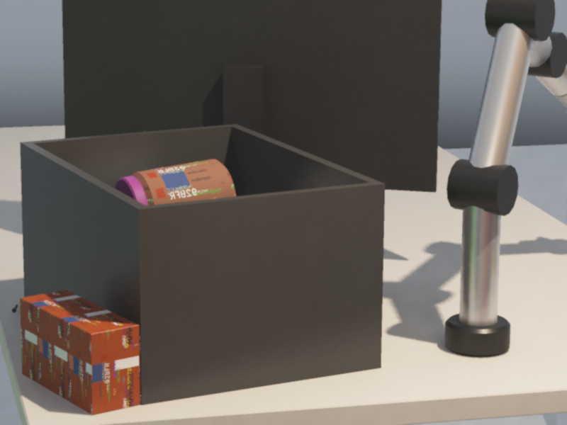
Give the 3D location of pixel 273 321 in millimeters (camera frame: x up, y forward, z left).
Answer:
(-123, 1995, 11)

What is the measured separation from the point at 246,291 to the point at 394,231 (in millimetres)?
765

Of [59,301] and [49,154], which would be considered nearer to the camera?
[59,301]

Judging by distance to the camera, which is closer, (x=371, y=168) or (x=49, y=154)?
(x=49, y=154)

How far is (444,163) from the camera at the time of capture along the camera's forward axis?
125.69 inches

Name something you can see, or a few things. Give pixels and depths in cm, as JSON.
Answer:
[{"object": "monitor", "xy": [265, 76], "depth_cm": 247.0}]

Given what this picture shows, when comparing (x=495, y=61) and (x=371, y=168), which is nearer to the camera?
(x=495, y=61)

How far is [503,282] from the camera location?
2435 millimetres

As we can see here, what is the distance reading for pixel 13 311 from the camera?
227.7cm

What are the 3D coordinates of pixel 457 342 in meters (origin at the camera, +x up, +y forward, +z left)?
(-0.155, 2.117, -0.207)

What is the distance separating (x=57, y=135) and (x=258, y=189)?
1.200 meters

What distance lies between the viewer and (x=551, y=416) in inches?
161.78

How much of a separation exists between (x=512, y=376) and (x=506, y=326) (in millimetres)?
92

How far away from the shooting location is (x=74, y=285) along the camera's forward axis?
2.105 meters

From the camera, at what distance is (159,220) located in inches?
74.96

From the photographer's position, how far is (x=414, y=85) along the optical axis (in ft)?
7.973

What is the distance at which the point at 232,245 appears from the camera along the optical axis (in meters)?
1.950

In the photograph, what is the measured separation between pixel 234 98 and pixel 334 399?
630mm
